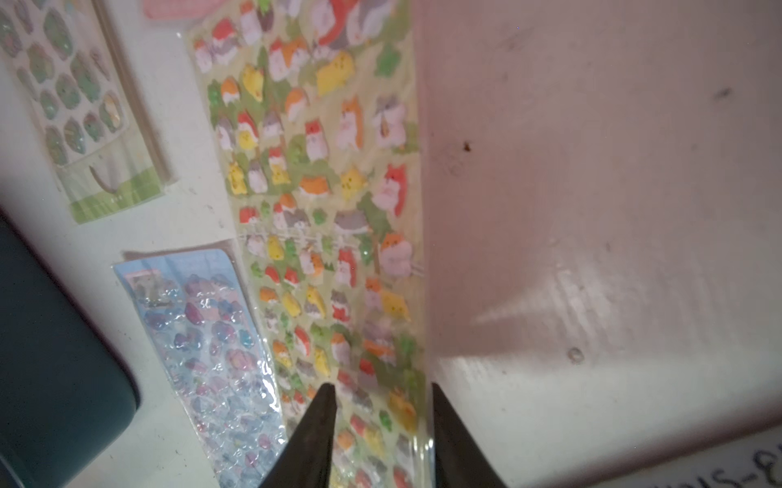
Left or right of the gripper: the animal sticker sheet near column 305, row 68? Return JSON.
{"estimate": "left"}
how far up or down should you move the gripper, in its own frame, to line up on the animal sticker sheet near column 305, row 68, in millimeters? Return JSON. Count down as positive.
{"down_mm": -96}
Along the gripper's forward direction, how far do the fingertips have left to the animal sticker sheet near column 305, row 68, in millimeters? Return JSON.
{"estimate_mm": 41}
